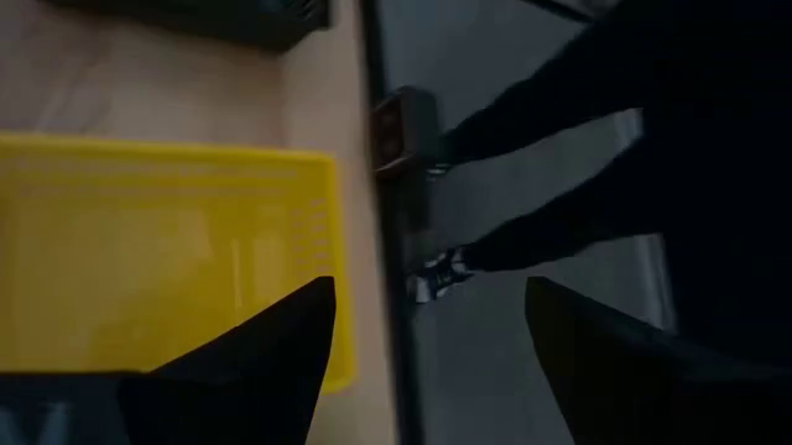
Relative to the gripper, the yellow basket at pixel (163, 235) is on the left.
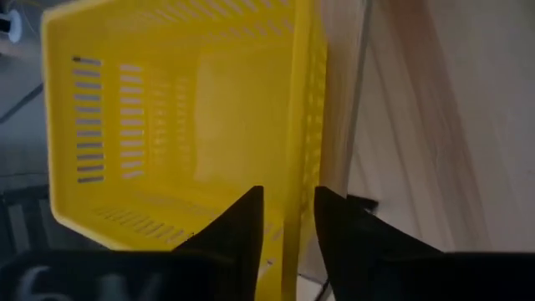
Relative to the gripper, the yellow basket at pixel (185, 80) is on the left.
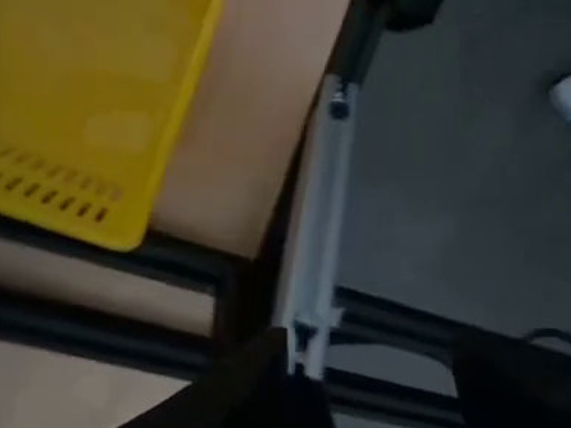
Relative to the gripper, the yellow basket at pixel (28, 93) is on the left.
